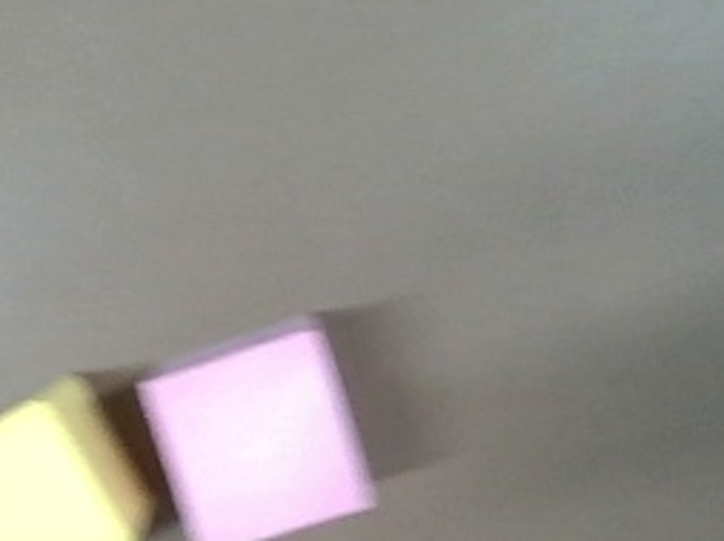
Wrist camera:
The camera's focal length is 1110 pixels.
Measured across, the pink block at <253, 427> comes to 6 centimeters.
